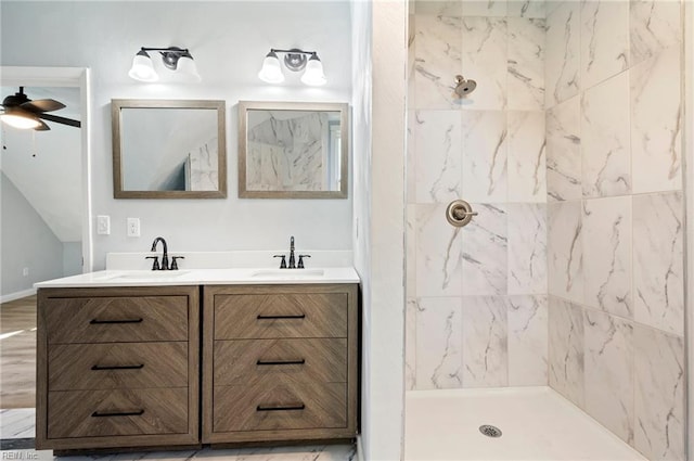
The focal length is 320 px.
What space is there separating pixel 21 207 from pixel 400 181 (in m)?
6.20

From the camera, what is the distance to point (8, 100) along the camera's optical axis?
2.33 m

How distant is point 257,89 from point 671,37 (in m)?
2.05

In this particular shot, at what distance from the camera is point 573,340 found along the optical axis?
1.86m

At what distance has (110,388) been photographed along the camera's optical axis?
1540mm

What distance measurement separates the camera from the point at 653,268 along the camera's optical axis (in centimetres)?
139

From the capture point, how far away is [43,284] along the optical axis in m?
1.52

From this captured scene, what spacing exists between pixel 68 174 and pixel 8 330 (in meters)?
2.13

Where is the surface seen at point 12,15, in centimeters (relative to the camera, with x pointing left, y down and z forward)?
(211, -135, 205)

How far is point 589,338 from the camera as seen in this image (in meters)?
1.74

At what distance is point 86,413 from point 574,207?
272 centimetres

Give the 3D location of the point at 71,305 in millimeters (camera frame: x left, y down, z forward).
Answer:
(1305, 354, 1534)

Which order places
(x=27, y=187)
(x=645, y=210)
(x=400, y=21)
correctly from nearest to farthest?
(x=400, y=21) < (x=645, y=210) < (x=27, y=187)

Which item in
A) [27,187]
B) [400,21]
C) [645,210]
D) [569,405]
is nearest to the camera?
[400,21]

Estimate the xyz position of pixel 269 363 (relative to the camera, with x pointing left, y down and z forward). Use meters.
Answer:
(0.38, 0.65, 1.58)

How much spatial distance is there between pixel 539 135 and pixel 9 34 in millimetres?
3405

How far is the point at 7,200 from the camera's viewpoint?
15.2 feet

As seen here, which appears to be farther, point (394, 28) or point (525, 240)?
point (525, 240)

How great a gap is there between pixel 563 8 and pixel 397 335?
2.10 m

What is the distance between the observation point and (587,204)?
1.75m

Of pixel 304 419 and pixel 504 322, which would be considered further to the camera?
pixel 504 322

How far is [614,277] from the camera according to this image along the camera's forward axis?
5.21 feet

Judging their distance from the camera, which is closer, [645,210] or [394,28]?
[394,28]
